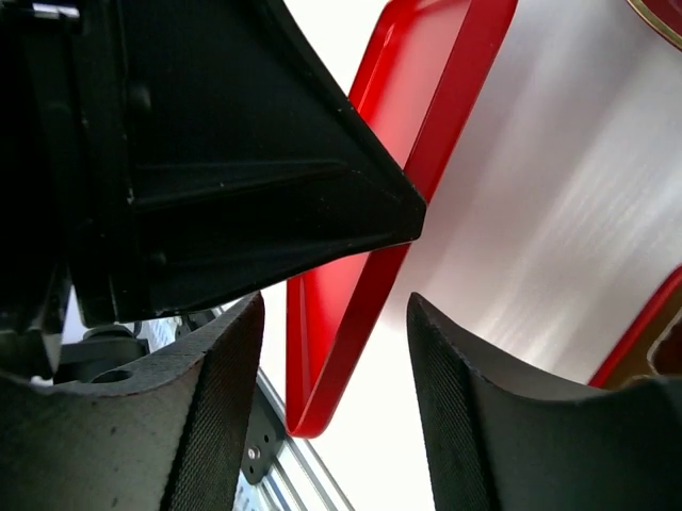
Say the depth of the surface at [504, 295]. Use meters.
0.208 meters

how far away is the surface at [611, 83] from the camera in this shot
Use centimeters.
17.7 centimeters

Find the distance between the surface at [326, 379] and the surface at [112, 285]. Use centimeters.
9.3 centimeters

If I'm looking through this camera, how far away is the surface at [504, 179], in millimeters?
210 millimeters

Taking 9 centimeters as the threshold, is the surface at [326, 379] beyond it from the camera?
yes

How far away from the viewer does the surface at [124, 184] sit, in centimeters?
6.6 centimeters

